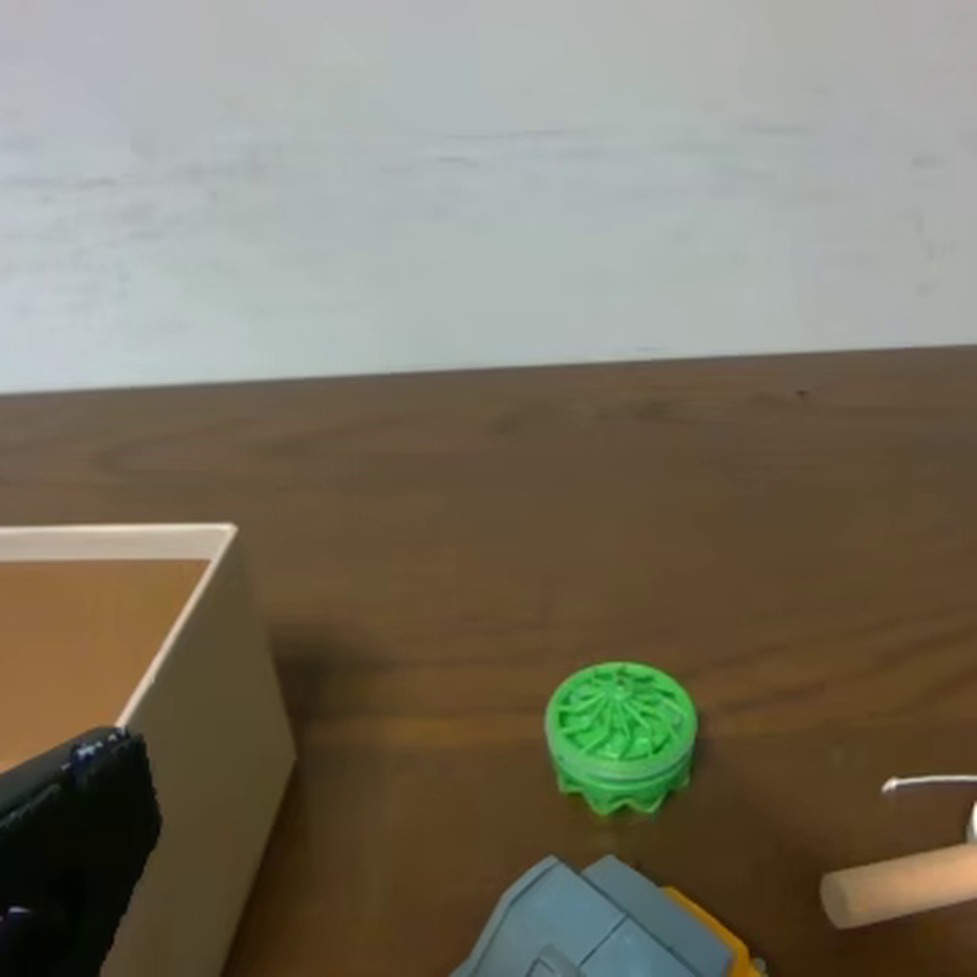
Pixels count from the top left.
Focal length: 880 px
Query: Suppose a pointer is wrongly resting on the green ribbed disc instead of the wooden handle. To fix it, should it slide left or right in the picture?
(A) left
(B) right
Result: B
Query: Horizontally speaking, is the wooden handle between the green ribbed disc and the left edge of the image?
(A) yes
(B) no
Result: B
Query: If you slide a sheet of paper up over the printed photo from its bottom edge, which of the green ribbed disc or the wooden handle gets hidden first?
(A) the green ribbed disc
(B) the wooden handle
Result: B
